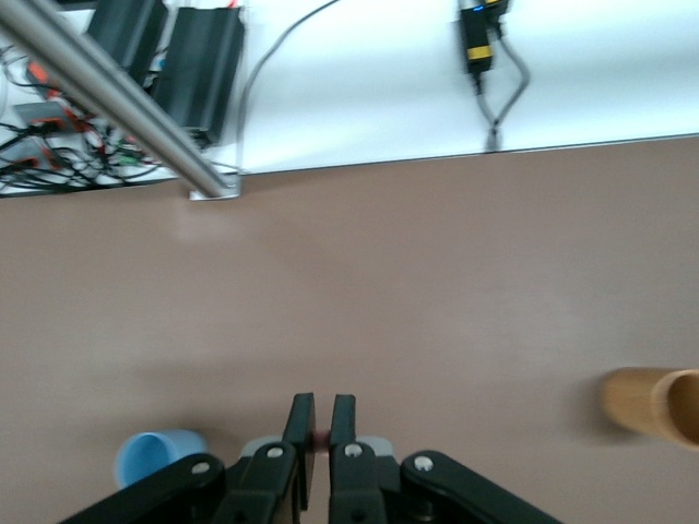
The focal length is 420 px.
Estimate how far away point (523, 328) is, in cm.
59.7
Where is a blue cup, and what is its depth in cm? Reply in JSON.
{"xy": [154, 460], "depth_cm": 57.0}
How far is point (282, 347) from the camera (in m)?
0.640
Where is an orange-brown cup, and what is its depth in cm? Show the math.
Position in the image: (655, 407)
Endpoints: (647, 434), (650, 368)
Apparent span = sqrt((650 - 647)^2 + (434 - 368)^2) = 66 px
True span ≈ 7.4 cm
Depth = focal length * true span / apparent span = 420 * 7.4 / 66 = 47.1 cm
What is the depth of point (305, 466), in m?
0.127
